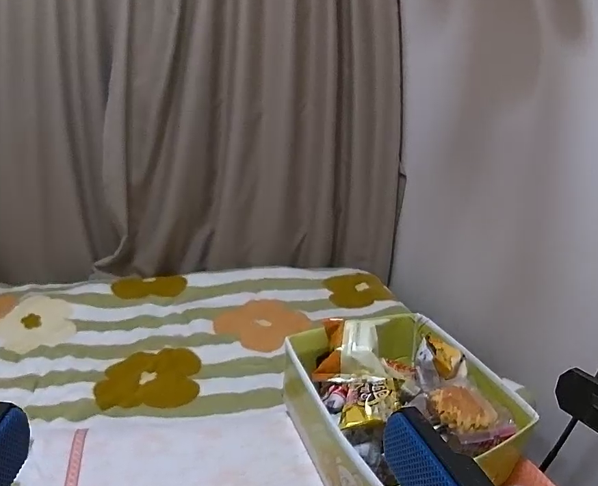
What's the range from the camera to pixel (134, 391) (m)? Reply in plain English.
Around 0.88 m.

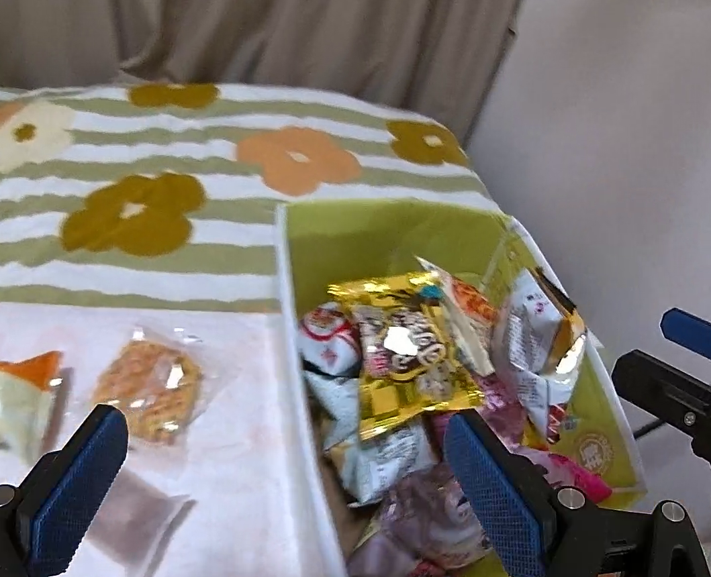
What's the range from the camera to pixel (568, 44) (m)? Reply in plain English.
Around 0.93 m.

